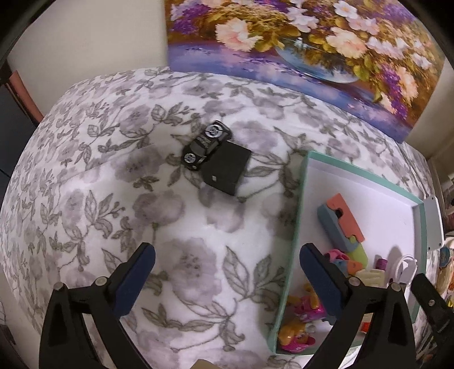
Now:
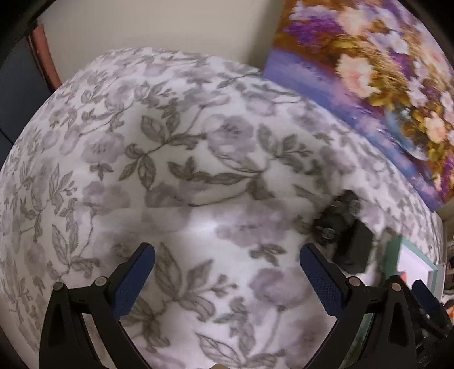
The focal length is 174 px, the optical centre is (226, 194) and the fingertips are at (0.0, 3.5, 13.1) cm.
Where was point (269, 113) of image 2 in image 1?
[165, 94]
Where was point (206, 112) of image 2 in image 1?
[123, 110]
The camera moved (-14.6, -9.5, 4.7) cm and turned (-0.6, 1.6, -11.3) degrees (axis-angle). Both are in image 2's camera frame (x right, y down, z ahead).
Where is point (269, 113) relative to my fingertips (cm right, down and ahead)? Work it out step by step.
Match in image 1: (165, 94)
Lens distortion: too large to triangulate
Depth ≈ 22.8 cm
Right of the camera ≈ 6.3 cm
Down from the camera ≈ -11.8 cm
Offset = (right, down, depth) − fingertips = (6.3, -11.8, 22.8) − (0.0, 3.5, 13.1) = (6.3, -15.3, 9.7) cm
Between the fingers? no
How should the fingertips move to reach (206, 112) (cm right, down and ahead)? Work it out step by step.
Match in image 1: (123, 110)
Lens distortion: too large to triangulate
Depth ≈ 21.5 cm
Right of the camera ≈ -2.7 cm
Down from the camera ≈ -11.1 cm
Offset = (right, down, depth) − fingertips = (-2.7, -11.1, 21.5) − (0.0, 3.5, 13.1) = (-2.7, -14.6, 8.4) cm
Between the fingers? no
